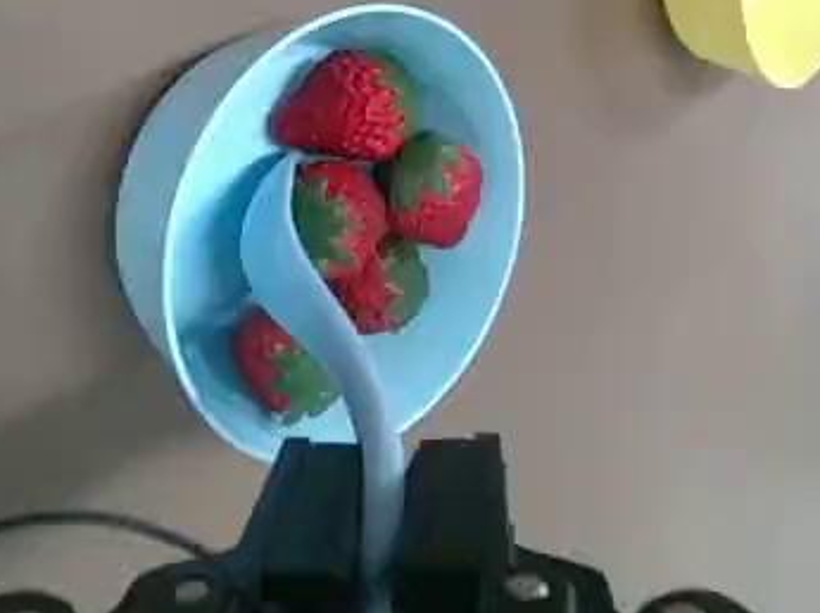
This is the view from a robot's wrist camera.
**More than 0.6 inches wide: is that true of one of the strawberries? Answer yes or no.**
yes

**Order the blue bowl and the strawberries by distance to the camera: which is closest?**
the blue bowl

